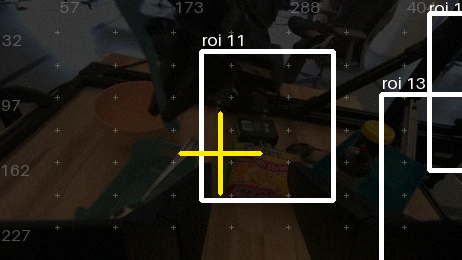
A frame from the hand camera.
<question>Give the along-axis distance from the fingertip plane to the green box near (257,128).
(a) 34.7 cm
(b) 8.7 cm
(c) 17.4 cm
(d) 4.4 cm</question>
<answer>(a) 34.7 cm</answer>
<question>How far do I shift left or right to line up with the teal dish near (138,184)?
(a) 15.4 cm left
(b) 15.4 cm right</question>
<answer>(a) 15.4 cm left</answer>
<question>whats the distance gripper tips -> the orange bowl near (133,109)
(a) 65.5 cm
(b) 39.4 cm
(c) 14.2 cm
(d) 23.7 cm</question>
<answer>(b) 39.4 cm</answer>
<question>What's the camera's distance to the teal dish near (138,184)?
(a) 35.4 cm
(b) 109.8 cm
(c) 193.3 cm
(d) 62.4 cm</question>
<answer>(a) 35.4 cm</answer>
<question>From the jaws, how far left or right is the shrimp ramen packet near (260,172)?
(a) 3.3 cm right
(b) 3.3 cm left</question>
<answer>(a) 3.3 cm right</answer>
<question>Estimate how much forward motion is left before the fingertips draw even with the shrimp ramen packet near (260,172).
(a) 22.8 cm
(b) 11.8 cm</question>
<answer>(a) 22.8 cm</answer>
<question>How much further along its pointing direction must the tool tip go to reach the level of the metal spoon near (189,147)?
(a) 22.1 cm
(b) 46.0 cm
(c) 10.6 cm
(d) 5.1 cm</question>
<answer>(a) 22.1 cm</answer>
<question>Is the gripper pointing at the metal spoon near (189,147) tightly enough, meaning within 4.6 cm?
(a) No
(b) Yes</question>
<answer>(a) No</answer>
